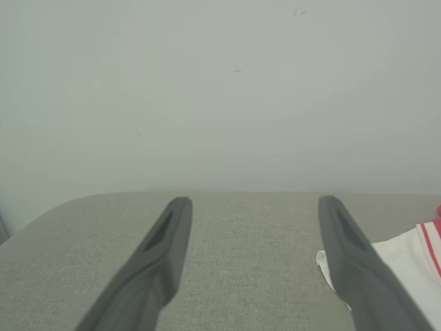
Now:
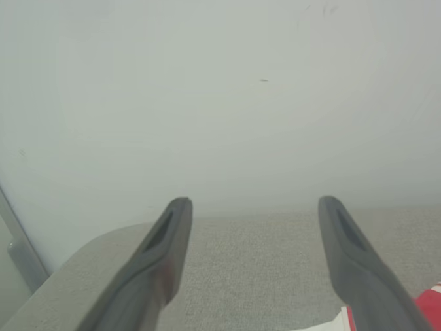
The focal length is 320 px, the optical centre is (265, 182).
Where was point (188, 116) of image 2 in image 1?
[165, 97]
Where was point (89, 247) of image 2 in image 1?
[59, 208]
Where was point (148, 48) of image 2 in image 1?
[132, 29]
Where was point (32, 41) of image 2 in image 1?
[20, 11]
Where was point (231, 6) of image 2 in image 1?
out of view
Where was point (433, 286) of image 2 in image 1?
hidden
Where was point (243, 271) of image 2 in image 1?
[200, 231]
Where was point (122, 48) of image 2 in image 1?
[106, 26]
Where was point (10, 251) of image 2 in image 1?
out of view
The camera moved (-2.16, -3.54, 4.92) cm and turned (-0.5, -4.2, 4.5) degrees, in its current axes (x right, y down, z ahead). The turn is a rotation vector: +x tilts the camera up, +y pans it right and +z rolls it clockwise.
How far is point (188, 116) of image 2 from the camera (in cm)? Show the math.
Match in image 1: (165, 97)
Lens distortion: small
Corrected for the turn = (165, 97) rotated by (0.5, 4.2, -4.5) degrees = (184, 103)
Shift in y = 103 - 116 = -13 px
Pixels from centre = 103 - 182 = -79 px
Depth = (focal length * move down - pixels from centre * move ahead) / shift = (320 * (-3.54) - (-79) * 4.92) / (-13) = (-1132.8 - (-388.68)) / (-13) = -744.12 / (-13) = 57.2 cm
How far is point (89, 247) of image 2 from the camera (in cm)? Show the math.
Match in image 1: (59, 208)
Lens distortion: small
Corrected for the turn = (59, 208) rotated by (0.5, 4.2, -4.5) degrees = (93, 219)
Shift in y = 219 - 247 = -28 px
Pixels from centre = 219 - 182 = 37 px
Depth = (focal length * move down - pixels from centre * move ahead) / shift = (320 * (-3.54) - 37 * 4.92) / (-28) = (-1132.8 - 182.04) / (-28) = -1314.84 / (-28) = 47.0 cm
